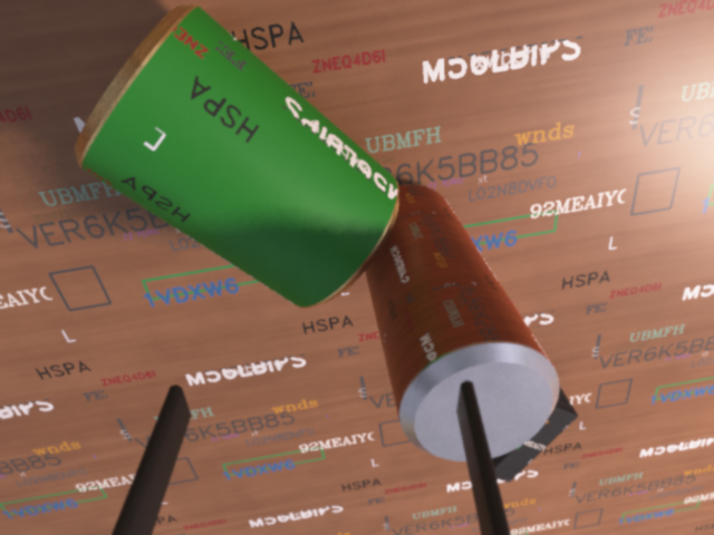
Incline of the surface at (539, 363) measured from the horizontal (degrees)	45
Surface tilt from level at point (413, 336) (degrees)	90
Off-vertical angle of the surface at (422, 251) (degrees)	0
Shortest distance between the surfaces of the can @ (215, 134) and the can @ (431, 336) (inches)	0.3
